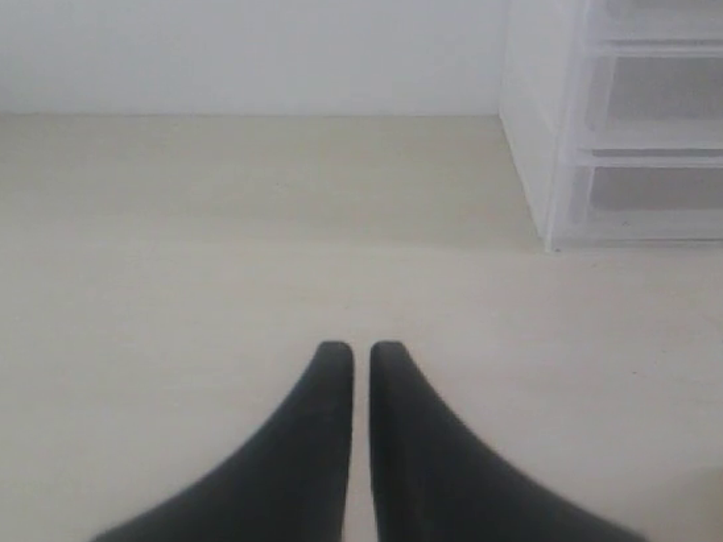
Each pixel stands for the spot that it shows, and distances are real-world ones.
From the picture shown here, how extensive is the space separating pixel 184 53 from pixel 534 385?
1.610 ft

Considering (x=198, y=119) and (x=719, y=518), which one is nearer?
(x=719, y=518)

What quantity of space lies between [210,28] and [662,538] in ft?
1.870

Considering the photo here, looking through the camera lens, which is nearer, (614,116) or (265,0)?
(614,116)

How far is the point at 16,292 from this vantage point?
1.475ft

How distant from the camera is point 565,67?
0.413m

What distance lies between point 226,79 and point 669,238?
0.448 metres

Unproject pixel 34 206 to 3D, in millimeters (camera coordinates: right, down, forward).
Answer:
(-271, -54, 545)

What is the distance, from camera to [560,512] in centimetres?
6.5

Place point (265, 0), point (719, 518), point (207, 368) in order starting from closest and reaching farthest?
1. point (719, 518)
2. point (207, 368)
3. point (265, 0)

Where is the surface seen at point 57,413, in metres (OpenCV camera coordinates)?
(-0.164, 0.077, 0.361)

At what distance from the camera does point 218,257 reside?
1.562ft

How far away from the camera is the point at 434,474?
74 mm

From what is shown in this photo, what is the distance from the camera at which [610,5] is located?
1.243 feet

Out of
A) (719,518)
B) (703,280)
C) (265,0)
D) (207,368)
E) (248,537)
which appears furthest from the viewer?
(265,0)

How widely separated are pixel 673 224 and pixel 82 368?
0.403 meters

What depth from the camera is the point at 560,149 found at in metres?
0.435

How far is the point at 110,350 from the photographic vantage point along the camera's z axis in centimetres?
39.9

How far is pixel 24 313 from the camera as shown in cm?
43.1

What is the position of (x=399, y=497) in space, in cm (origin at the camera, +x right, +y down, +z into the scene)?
(0.4, 2.4, 7.2)

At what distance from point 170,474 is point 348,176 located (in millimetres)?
318

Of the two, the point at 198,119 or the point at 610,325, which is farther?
the point at 198,119

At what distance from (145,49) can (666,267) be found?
1.719 feet
